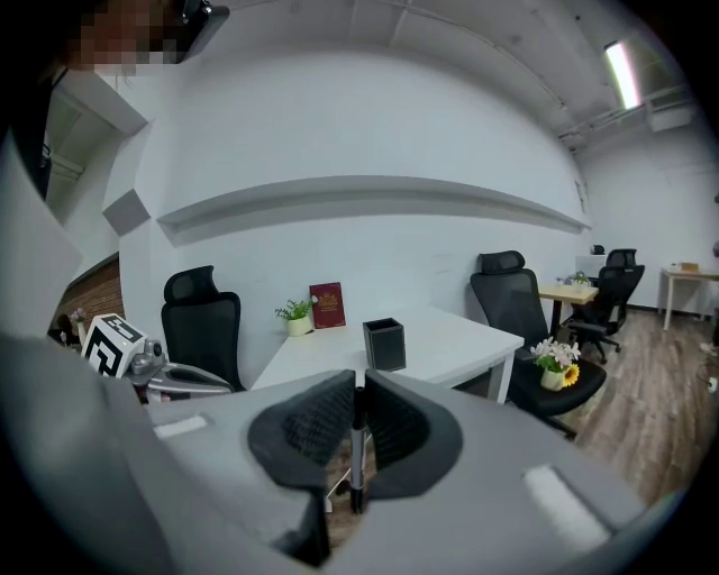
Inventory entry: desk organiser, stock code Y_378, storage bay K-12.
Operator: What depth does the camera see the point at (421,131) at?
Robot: approximately 30.6 inches
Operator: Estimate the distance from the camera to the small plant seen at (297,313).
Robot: approximately 31.0 inches
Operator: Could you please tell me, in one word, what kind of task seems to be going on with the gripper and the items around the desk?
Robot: Tidying
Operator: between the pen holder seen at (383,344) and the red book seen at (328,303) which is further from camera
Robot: the red book
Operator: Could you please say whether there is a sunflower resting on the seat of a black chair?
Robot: Yes, there is one.
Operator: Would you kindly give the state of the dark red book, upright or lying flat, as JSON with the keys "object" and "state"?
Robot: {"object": "dark red book", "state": "upright"}
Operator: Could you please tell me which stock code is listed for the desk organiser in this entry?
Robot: The stock code listed for the desk organiser is Y_378.
